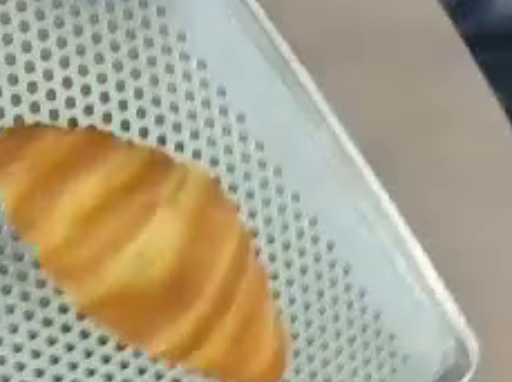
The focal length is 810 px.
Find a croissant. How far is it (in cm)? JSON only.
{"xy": [135, 231], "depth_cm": 27.8}
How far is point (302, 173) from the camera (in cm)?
34.3
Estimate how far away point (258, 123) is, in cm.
33.5
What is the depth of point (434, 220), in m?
0.363
